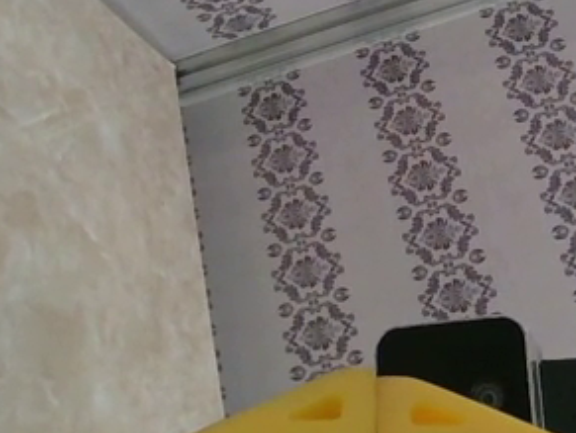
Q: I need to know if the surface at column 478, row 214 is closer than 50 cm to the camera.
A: no
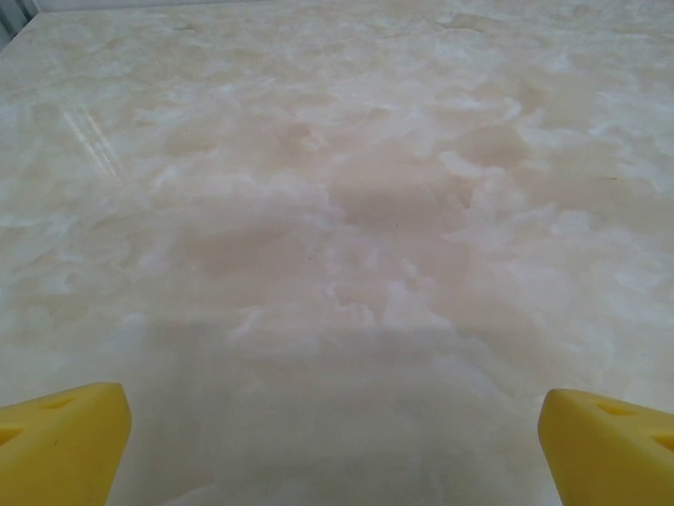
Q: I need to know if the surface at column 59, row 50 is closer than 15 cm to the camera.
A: no
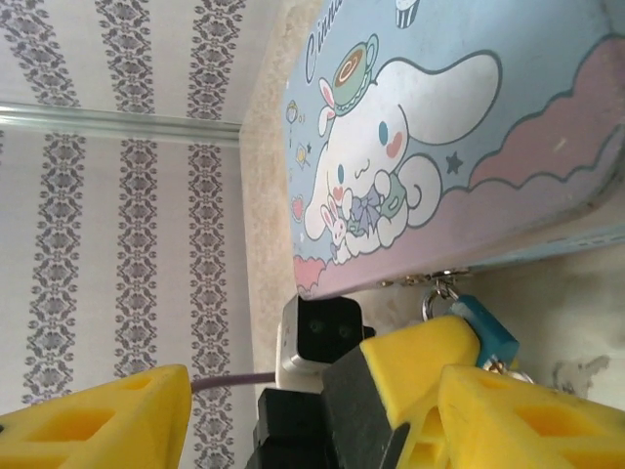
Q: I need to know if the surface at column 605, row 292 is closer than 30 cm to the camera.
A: yes
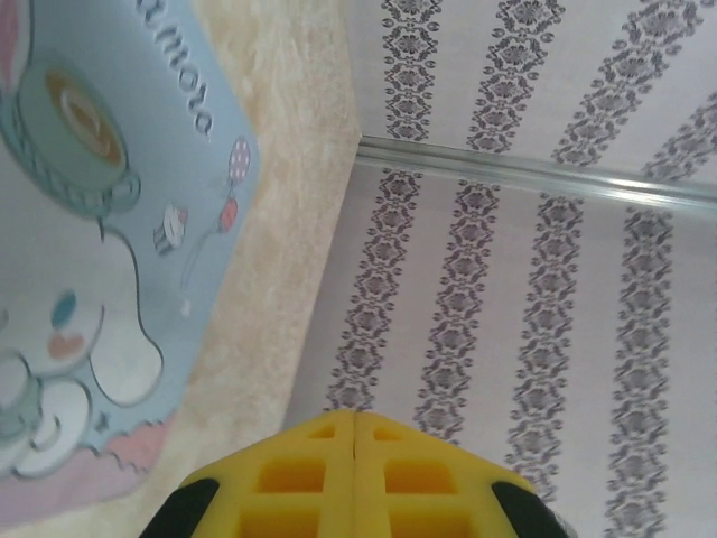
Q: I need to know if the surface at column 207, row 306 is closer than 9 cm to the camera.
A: no
